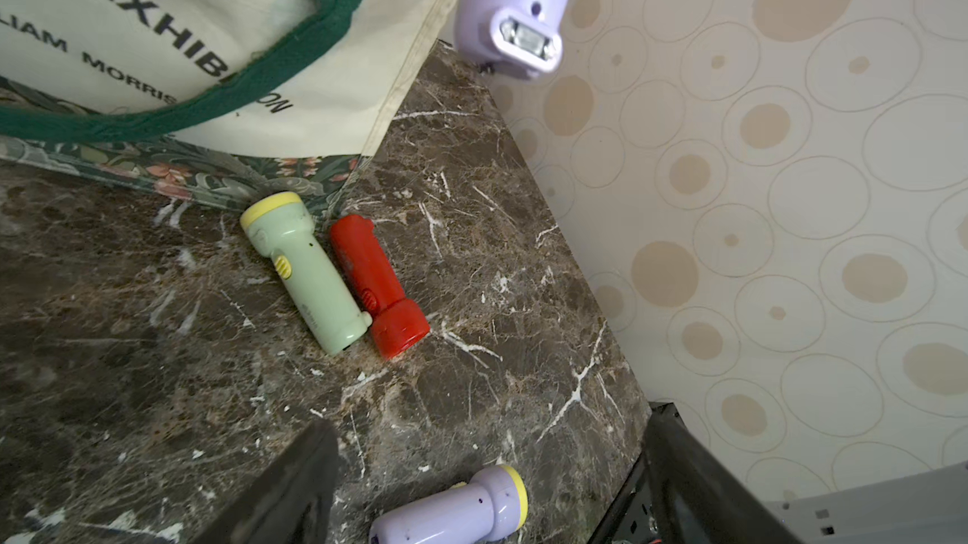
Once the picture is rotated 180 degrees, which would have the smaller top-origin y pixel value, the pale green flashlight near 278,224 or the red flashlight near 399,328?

The red flashlight

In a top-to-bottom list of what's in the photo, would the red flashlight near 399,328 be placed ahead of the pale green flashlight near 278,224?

No

